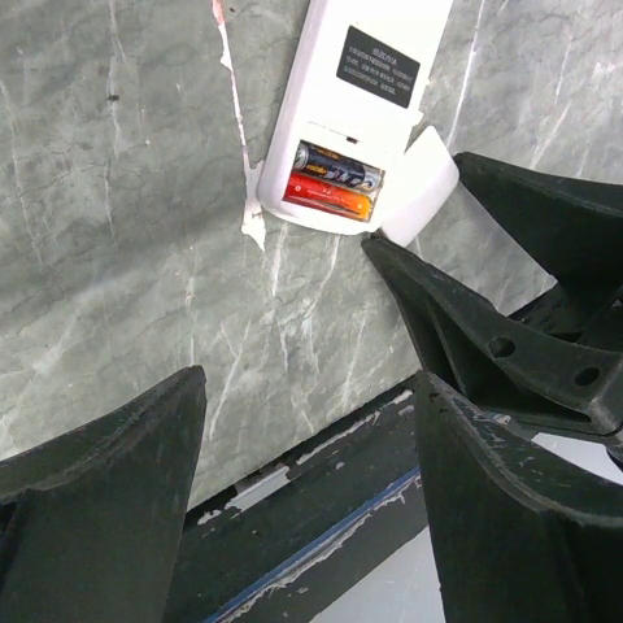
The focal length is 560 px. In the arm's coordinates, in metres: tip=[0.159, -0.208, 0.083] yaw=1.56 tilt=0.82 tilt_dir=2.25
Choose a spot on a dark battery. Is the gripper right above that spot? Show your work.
Dark battery: at (318, 161)
Spot straight below the gripper: (183, 300)
Offset right in the image ~ 0.049 m
Offset up in the image ~ 0.047 m
Image right, in the arm's axes = (cos(yaw), sin(yaw)) = (cos(1.56), sin(1.56)) = (0.011, 1.000)
Image up, in the arm's axes = (-sin(yaw), cos(yaw)) = (-1.000, 0.011)
Move = offset right * image right + offset up * image up = 0.049 * (0.011, 1.000) + 0.047 * (-1.000, 0.011) = (-0.046, 0.050) m
Goal = tip + move = (0.159, -0.208) + (-0.046, 0.050) = (0.113, -0.158) m
Length of the move = sqrt((-0.046)**2 + 0.050**2) = 0.068 m
Lined up (within 0.02 m)? 0.068 >= 0.02, so no
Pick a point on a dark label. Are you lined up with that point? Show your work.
Dark label: at (375, 68)
Spot straight below the gripper: (183, 300)
Offset right in the image ~ 0.069 m
Offset up in the image ~ 0.078 m
Image right, in the arm's axes = (cos(yaw), sin(yaw)) = (cos(1.56), sin(1.56)) = (0.011, 1.000)
Image up, in the arm's axes = (-sin(yaw), cos(yaw)) = (-1.000, 0.011)
Move = offset right * image right + offset up * image up = 0.069 * (0.011, 1.000) + 0.078 * (-1.000, 0.011) = (-0.077, 0.070) m
Goal = tip + move = (0.159, -0.208) + (-0.077, 0.070) = (0.082, -0.138) m
Length of the move = sqrt((-0.077)**2 + 0.070**2) = 0.104 m
Lined up (within 0.02 m)? 0.104 >= 0.02, so no
